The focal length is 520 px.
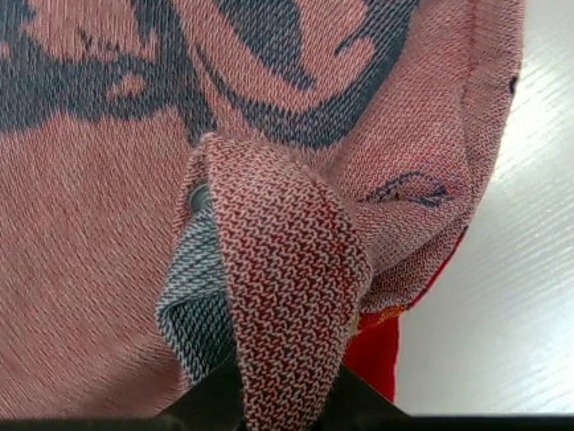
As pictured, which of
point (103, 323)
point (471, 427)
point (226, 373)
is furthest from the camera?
point (103, 323)

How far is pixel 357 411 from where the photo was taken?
79 millimetres

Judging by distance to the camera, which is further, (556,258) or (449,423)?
(556,258)

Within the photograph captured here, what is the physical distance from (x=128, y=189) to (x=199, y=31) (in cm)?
7.0

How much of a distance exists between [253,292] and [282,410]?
0.065ft

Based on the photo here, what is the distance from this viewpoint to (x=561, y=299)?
0.257 m

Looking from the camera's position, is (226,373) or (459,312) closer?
(226,373)

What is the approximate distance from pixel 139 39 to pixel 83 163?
0.055 meters

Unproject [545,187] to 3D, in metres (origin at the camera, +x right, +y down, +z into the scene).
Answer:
(0.129, -0.014, 0.260)

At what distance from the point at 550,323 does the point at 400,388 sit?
0.085 m

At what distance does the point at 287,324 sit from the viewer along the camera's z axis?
83 mm

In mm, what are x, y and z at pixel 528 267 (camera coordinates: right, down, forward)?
(123, 27, 261)

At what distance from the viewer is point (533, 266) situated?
0.261m

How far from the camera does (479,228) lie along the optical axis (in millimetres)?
268

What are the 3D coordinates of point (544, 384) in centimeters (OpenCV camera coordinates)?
(13.2, 8.7, 25.9)

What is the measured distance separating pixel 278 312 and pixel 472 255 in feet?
0.692

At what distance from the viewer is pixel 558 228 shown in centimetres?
25.8

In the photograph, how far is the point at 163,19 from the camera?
21.4 cm

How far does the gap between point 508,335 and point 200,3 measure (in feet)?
0.708

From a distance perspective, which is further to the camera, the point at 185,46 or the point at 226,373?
the point at 185,46

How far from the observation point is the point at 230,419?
0.075m

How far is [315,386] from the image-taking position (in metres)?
0.087

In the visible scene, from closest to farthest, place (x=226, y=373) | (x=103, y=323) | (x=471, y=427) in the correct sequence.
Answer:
1. (x=471, y=427)
2. (x=226, y=373)
3. (x=103, y=323)
